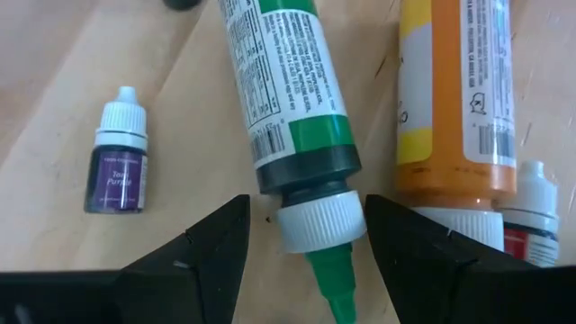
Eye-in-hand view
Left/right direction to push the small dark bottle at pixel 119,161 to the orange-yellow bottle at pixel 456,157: right.
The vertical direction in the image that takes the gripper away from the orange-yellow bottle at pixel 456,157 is down.
